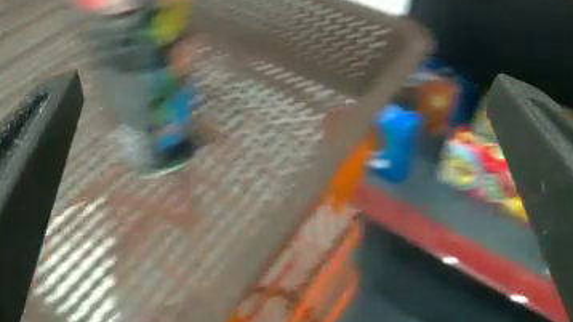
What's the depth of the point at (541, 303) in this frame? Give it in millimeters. 692 mm.
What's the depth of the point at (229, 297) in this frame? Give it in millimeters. 291 mm.
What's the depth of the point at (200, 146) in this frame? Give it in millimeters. 438 mm.
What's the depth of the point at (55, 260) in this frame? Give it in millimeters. 369 mm.
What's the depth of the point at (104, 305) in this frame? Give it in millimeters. 348 mm.
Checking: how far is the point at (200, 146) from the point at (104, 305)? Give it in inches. 5.9 in.
